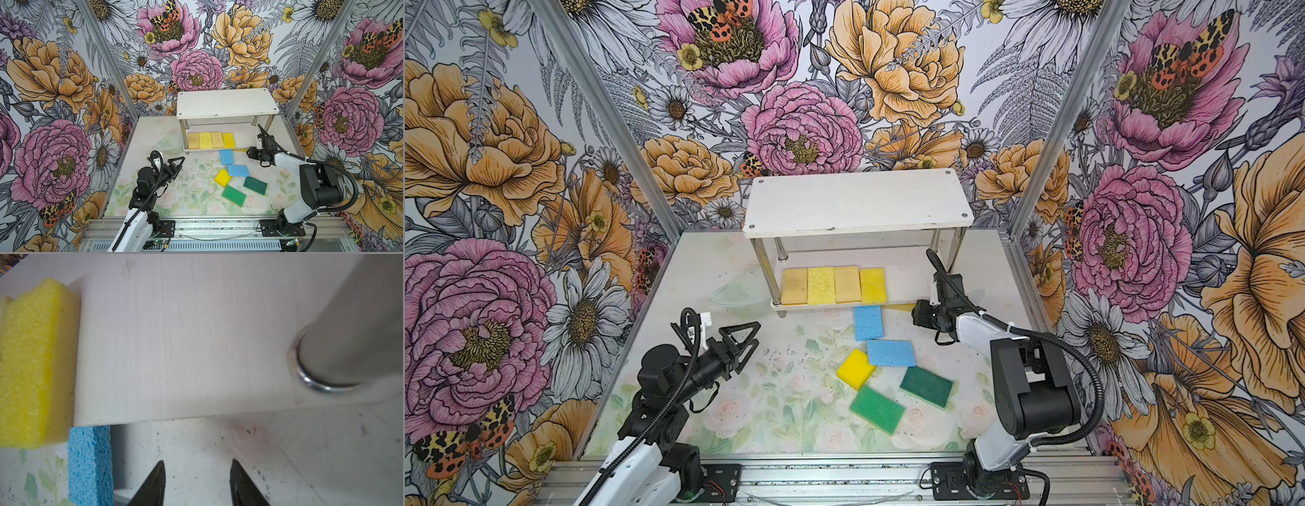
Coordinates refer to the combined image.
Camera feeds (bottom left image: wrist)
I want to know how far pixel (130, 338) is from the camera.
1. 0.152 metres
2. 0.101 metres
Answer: 2. 0.101 metres
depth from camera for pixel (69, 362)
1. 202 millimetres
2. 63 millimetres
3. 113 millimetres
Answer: 3. 113 millimetres
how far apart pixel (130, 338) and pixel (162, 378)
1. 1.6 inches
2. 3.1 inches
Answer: 1. 1.6 inches
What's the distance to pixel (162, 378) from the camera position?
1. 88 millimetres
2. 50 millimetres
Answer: 1. 88 millimetres
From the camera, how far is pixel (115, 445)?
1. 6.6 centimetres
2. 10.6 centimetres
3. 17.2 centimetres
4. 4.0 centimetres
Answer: 3. 17.2 centimetres
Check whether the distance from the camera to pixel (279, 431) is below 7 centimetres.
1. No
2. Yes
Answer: 1. No
